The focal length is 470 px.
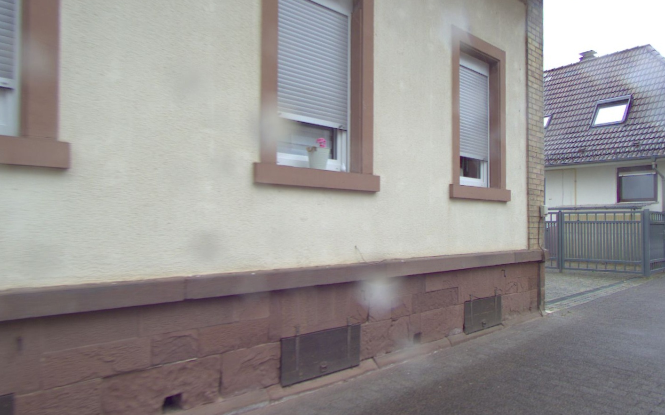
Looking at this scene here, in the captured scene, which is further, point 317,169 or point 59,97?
point 317,169

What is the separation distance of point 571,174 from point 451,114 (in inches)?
588

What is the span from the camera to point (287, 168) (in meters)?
3.88

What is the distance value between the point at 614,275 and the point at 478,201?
8502 millimetres

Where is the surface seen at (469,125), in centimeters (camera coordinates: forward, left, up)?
(626, -182, 105)

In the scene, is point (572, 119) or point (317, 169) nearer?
point (317, 169)

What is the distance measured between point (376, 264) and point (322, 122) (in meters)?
1.42

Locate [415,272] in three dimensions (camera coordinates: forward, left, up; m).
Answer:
(5.00, -0.88, -0.66)

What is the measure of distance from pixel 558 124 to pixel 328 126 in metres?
18.1

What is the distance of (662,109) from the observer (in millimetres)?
16999

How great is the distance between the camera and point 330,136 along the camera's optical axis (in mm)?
4720

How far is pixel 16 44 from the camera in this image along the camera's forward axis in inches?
109

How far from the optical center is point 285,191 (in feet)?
13.0

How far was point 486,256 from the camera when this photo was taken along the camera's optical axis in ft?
19.6

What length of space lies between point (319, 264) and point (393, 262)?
97 cm

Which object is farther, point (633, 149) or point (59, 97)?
point (633, 149)

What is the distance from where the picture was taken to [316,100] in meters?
4.38

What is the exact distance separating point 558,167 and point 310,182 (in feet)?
57.0

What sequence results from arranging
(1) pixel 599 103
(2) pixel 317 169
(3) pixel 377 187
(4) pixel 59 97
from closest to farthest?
(4) pixel 59 97, (2) pixel 317 169, (3) pixel 377 187, (1) pixel 599 103

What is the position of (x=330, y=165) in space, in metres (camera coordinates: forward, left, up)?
(4.57, 0.02, 0.40)

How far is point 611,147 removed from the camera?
16.9m

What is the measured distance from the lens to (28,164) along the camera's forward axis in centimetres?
267

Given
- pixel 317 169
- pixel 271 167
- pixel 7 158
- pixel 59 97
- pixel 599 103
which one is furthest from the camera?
pixel 599 103
